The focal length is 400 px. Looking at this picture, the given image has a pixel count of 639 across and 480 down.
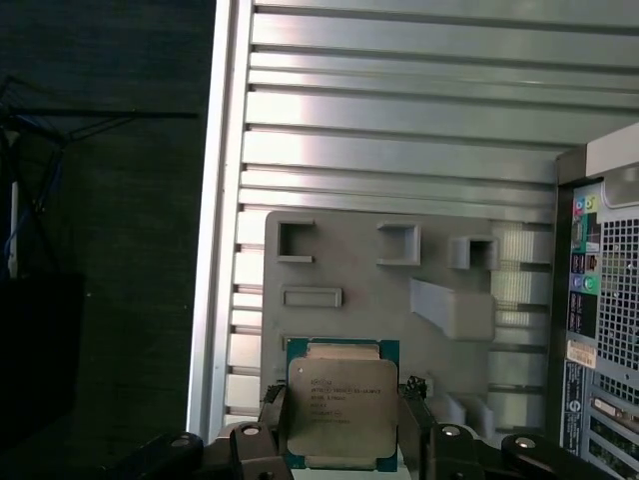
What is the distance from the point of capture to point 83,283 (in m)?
1.228

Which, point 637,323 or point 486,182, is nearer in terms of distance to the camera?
point 637,323

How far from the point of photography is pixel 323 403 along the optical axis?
154 millimetres

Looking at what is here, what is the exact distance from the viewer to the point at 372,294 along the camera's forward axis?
1.242ft

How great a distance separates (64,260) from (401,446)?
1.372 metres

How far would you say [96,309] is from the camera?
122.6cm

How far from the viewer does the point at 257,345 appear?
0.386 metres

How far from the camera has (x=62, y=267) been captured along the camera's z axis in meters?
1.233

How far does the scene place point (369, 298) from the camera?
37.9 cm

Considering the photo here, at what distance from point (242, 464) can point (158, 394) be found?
1285 millimetres

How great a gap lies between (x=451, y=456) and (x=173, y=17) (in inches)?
57.87

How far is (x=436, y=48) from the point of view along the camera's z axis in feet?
1.273

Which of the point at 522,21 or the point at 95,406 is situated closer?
the point at 522,21

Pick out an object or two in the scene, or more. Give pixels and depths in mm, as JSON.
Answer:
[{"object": "cpu", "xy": [339, 410], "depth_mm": 154}]

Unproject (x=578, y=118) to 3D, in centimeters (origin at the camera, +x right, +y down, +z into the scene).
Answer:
(25.5, -12.4, 38.4)

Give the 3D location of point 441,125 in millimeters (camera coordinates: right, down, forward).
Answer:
(121, -118, 387)

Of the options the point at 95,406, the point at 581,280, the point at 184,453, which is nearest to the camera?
the point at 184,453

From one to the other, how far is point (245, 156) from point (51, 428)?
1313 millimetres
